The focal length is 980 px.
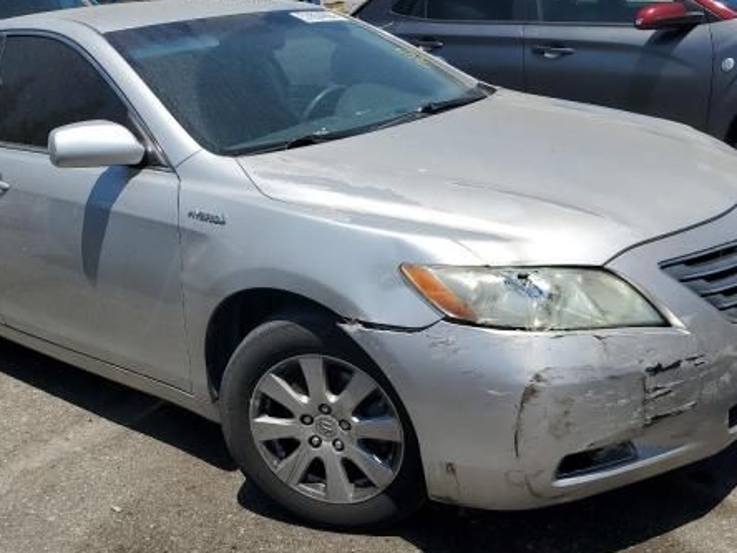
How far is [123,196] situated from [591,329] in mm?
1699

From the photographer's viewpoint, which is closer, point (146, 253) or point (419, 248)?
point (419, 248)

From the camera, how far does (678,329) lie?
266 centimetres

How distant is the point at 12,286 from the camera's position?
13.0ft

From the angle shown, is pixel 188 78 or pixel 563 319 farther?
pixel 188 78

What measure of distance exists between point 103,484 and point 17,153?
1.38m

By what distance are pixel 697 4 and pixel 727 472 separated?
360cm

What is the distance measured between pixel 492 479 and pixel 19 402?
8.14ft

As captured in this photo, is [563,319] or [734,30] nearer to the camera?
[563,319]

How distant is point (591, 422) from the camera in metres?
2.61

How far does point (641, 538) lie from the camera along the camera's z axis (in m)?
2.98

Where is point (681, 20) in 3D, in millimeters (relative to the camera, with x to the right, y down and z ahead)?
(1827, -1496, 5869)

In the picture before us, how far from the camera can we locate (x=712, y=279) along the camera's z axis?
282 centimetres

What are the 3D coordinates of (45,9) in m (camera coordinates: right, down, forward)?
(-3.59, -2.98, 10.76)

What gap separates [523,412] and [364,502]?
67cm

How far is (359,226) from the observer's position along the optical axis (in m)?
2.81

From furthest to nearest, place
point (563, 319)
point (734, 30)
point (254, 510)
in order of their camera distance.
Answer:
point (734, 30)
point (254, 510)
point (563, 319)

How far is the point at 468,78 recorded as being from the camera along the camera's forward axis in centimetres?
437

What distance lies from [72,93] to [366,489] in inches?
74.9

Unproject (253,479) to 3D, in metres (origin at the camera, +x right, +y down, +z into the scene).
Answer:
(-0.38, 0.66, 3.18)

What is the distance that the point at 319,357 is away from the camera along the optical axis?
2.91m

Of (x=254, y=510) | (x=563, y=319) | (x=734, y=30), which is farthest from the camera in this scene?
(x=734, y=30)

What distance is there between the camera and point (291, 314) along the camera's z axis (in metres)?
2.97
